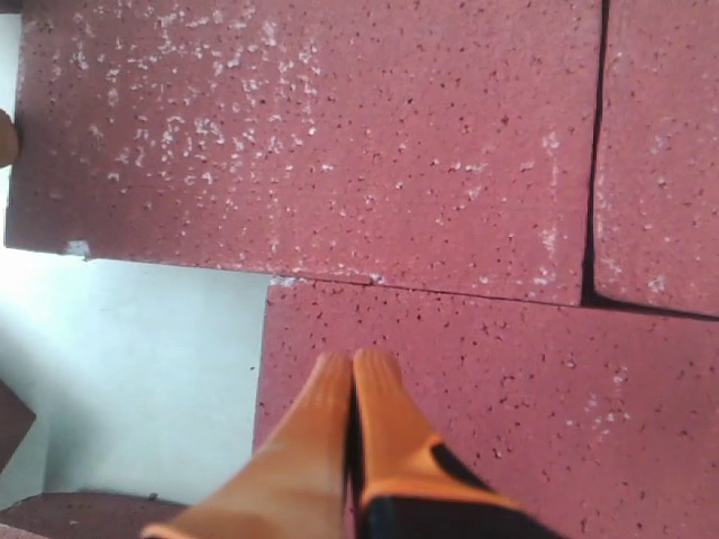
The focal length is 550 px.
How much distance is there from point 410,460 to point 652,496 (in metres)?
0.138

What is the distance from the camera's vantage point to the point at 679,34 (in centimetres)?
17.6

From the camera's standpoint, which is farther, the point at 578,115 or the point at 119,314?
the point at 119,314

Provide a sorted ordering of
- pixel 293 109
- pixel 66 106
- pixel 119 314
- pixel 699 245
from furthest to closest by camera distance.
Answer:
pixel 119 314, pixel 66 106, pixel 293 109, pixel 699 245

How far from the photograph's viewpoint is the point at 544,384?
184mm

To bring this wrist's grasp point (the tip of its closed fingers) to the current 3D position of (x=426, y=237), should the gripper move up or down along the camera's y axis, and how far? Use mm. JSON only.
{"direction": "up", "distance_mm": 35}

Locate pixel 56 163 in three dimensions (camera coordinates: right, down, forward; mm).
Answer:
(-130, -36, 242)

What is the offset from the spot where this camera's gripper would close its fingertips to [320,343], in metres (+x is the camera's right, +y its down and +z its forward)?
(-0.013, 0.004, 0.086)

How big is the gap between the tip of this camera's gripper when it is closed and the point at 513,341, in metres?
0.086

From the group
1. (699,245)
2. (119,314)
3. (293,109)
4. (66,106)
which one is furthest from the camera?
(119,314)

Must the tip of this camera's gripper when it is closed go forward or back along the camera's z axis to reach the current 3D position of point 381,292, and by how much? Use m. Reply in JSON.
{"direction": "forward", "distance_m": 0.081}

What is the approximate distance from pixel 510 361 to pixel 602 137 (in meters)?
0.080

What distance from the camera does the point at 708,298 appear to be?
0.564 ft

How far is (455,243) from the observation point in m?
0.194

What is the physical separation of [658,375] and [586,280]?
3.6 cm

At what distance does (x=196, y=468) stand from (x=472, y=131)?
20.4cm

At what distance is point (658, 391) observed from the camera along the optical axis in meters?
0.175

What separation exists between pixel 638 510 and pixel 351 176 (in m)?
0.145

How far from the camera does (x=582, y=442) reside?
180 mm

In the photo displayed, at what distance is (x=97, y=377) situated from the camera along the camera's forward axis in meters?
0.283

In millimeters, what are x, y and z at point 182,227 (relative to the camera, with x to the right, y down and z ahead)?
(-71, -8, 224)

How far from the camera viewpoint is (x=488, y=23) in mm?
193

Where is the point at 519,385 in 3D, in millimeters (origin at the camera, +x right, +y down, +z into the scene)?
(54, 47, 186)

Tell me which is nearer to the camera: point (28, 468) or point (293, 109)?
point (293, 109)

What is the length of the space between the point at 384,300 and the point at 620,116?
9.9 centimetres

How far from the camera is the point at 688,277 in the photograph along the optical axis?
6.83 inches

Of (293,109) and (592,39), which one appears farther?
(293,109)
